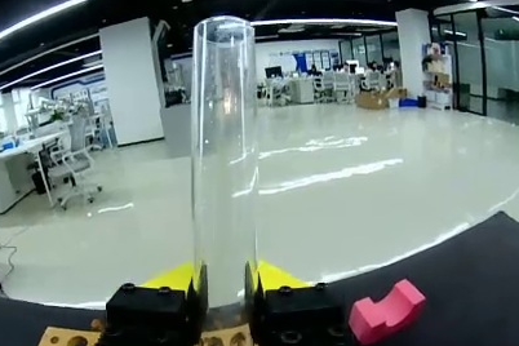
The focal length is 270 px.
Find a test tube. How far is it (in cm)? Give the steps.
Location: (222, 122)
Edges: (194, 245), (255, 244)
Apparent size = sqrt((255 - 194)**2 + (245 - 244)**2) = 61 px
Physical size ~ 2.0 cm
Distance from the camera = focal length * physical size / apparent size = 270 * 2.0 / 61 = 8.9 cm
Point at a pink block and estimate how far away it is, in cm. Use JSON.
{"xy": [375, 320], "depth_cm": 21.7}
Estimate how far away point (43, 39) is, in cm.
396.6
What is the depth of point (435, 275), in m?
0.286
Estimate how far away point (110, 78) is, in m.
4.723
